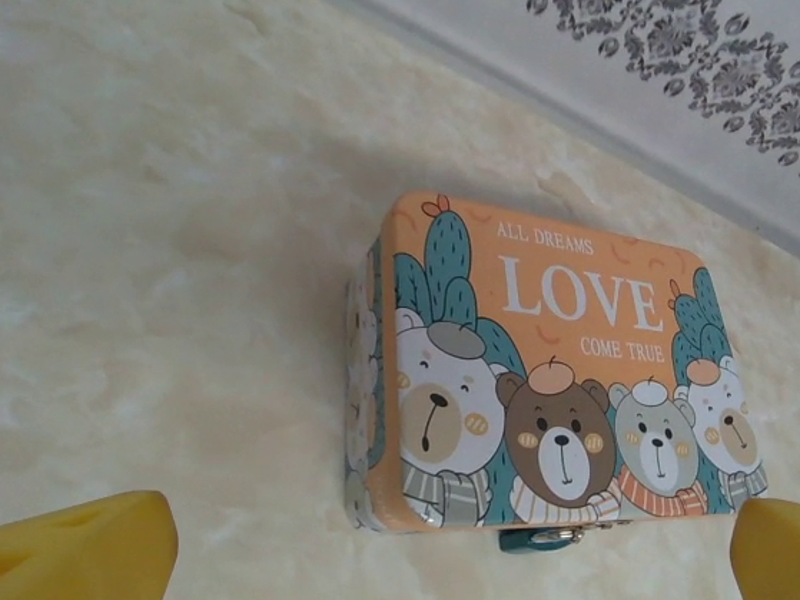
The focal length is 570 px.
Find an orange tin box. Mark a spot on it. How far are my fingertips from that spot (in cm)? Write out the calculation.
Where the fingertips would meet: at (453, 525), depth ≈ 9.4 cm
Orange tin box: at (541, 371), depth ≈ 21.9 cm
Ahead = object depth - fingertip depth = 21.9 - 9.4 = 12.5 cm
Right of the fingertips ≈ 3.5 cm
Down from the fingertips ≈ -1.4 cm
Straight-line distance = sqrt(ahead^2 + right^2 + down^2) = sqrt(12.5^2 + 3.5^2 + (-1.4)^2) = 13.1 cm
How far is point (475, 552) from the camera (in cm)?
25.5
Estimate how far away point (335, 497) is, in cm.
23.9
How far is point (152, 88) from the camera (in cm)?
27.6
